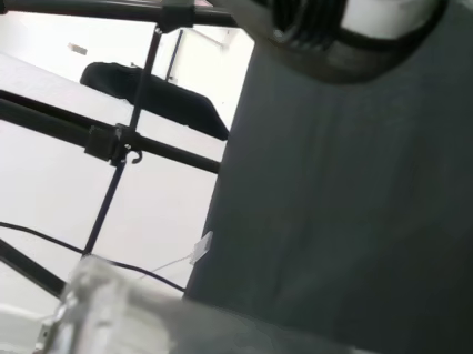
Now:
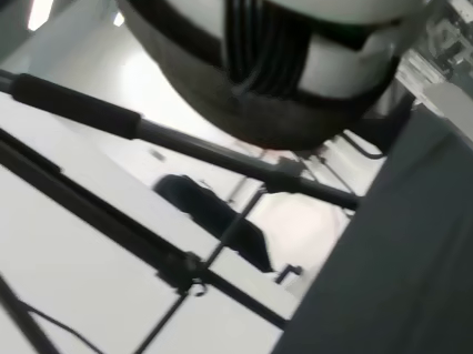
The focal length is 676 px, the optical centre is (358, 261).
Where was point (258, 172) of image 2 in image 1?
[146, 12]
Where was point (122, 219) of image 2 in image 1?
[31, 105]
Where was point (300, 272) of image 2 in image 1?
hidden
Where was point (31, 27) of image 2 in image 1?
out of view
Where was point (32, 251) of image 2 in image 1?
out of view
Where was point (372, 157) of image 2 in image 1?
out of view
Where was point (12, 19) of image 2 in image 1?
out of view
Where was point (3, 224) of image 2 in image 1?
out of view
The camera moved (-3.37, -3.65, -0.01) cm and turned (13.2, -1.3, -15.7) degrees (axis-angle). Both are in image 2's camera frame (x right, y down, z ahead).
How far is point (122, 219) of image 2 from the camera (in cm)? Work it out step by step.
Match in image 1: (31, 105)
Lens distortion: too large to triangulate
Depth by eye ≈ 80.9 cm
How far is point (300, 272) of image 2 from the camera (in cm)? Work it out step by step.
Match in image 1: hidden, so can't triangulate
Depth by eye ≈ 430.9 cm
